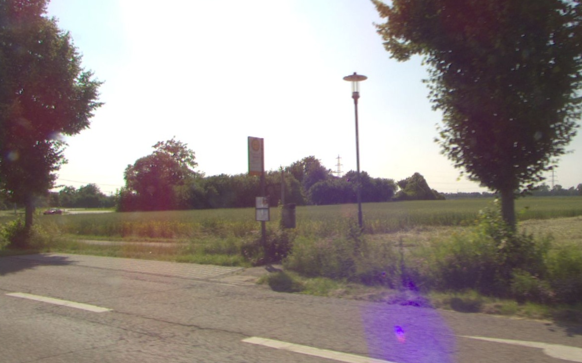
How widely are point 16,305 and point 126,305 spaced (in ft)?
5.76

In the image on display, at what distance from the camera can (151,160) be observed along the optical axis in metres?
74.0

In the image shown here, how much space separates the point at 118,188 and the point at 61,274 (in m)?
60.3

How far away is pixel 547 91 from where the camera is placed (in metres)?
8.44

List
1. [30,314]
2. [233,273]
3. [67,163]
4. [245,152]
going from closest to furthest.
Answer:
[30,314] → [233,273] → [245,152] → [67,163]

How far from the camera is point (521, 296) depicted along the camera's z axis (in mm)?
8199

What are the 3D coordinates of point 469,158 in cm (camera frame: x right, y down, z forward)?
(339, -43, 883)

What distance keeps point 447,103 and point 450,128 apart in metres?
0.76

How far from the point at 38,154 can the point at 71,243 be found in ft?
14.3

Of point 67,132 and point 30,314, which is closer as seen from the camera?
point 30,314

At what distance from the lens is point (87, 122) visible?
22.3 m

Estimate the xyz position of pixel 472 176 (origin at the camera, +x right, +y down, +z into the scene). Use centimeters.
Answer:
(358, -10, 914)

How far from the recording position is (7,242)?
2193 cm

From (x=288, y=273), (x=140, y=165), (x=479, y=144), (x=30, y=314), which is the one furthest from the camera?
(x=140, y=165)

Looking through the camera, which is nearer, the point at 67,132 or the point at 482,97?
the point at 482,97

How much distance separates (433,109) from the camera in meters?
10.0

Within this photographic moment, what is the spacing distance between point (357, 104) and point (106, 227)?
20.0 meters

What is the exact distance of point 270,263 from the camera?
13.0 m

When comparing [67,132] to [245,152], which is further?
[67,132]

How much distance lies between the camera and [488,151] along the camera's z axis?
28.5ft

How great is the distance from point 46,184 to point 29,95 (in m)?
3.50

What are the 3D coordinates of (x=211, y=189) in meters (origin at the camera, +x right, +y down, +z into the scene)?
(-12.17, 1.31, 78.80)

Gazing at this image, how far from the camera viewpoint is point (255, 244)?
44.8 ft
